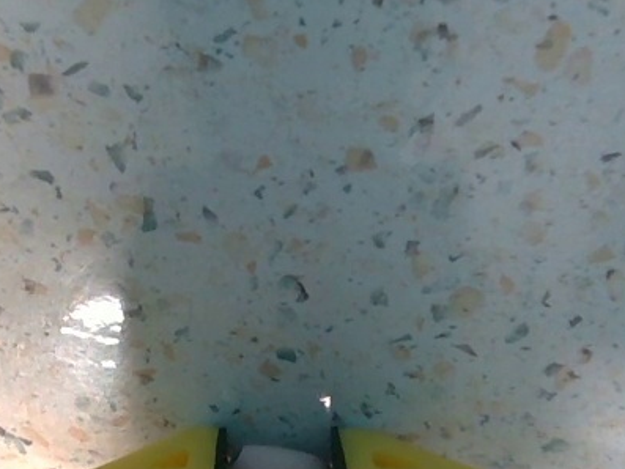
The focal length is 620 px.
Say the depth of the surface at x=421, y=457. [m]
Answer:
Approx. 0.079 m.
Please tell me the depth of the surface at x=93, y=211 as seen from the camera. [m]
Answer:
Approx. 0.080 m.
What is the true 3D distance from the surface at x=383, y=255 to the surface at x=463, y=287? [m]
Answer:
Approx. 0.012 m.
